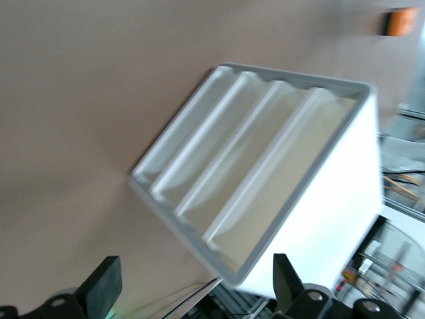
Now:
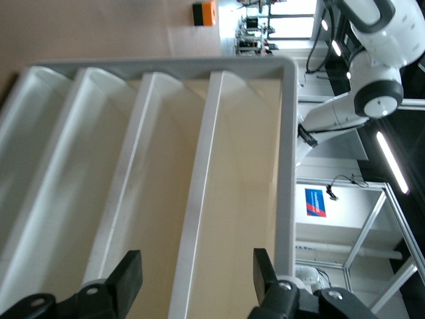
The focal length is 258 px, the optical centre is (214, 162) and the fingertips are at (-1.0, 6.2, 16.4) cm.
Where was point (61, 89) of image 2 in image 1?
[230, 80]
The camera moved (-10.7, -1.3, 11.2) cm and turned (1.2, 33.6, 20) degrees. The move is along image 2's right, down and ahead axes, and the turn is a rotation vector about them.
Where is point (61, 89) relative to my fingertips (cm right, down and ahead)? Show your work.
Same point in image 1: (230, 80)
Lens distortion: small, but there's too little parallax to triangulate reliably
Depth by eye ≈ 27.1 cm
Right of the camera ≈ -16.3 cm
Down from the camera ≈ -7.8 cm
Offset = (right, down, depth) - fingertips = (-16.3, -7.8, 27.1) - (-1.0, 6.2, 16.4) = (-15.3, -14.0, 10.7) cm
If I closed now, would that point be between the fingertips? no
